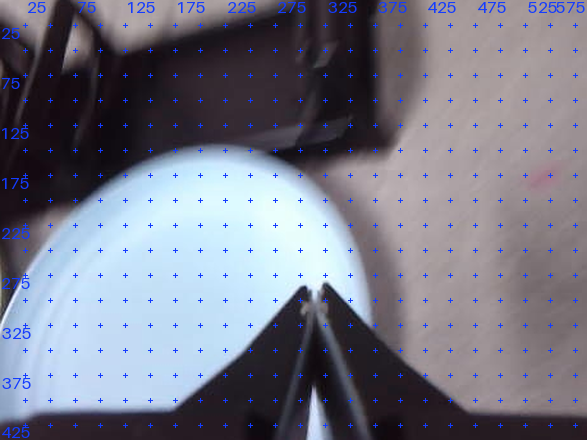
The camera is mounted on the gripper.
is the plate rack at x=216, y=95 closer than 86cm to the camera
Yes

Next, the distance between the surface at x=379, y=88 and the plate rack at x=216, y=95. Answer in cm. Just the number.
10.4

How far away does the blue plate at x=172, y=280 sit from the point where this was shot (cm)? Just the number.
31.4

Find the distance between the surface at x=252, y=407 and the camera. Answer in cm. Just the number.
8.1

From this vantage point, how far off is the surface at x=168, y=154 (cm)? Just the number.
34.9

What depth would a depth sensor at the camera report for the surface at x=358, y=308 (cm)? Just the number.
25.6

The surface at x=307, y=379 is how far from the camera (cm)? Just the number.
11.0

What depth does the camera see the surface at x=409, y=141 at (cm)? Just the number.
28.7

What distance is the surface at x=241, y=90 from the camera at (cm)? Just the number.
34.7

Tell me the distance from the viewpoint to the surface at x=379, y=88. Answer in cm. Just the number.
30.9

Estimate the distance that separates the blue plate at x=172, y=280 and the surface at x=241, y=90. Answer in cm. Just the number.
12.1

